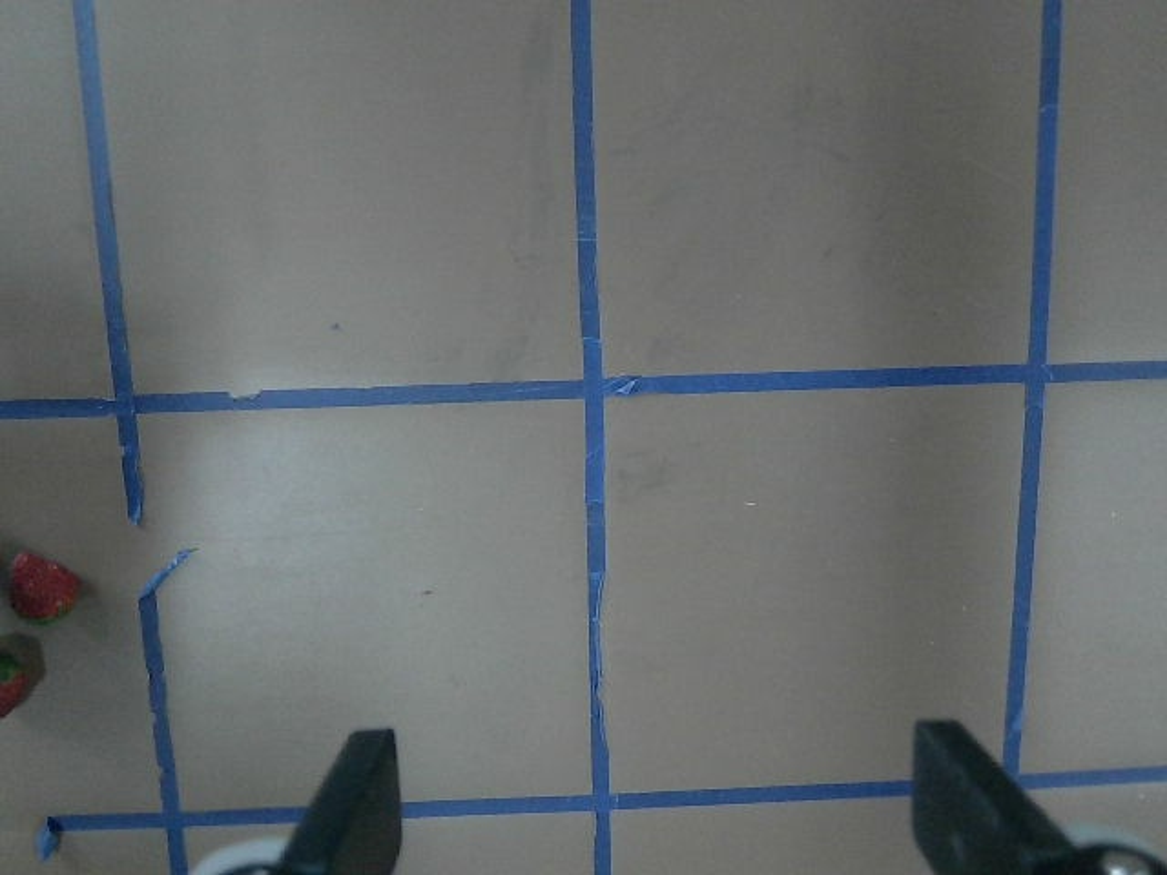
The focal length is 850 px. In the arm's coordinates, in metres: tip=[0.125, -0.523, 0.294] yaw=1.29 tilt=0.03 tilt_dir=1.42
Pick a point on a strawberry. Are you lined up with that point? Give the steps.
Strawberry: at (42, 587)
Spot straight below the gripper: (595, 494)
Offset right in the picture ≈ -0.282 m
Offset up in the picture ≈ -0.037 m
Picture right, in the arm's axes = (cos(yaw), sin(yaw)) = (cos(1.29), sin(1.29)) = (0.277, 0.961)
Picture up, in the arm's axes = (-sin(yaw), cos(yaw)) = (-0.961, 0.277)
Move = offset right × picture right + offset up × picture up = -0.282 × (0.277, 0.961) + (-0.037) × (-0.961, 0.277) = (-0.043, -0.281) m
New position = tip + move = (0.125, -0.523) + (-0.043, -0.281) = (0.082, -0.804) m
Distance to move = √((-0.043)² + (-0.281)²) = 0.284 m
Lined up (within 0.02 m)? 0.284 ≥ 0.02, so no
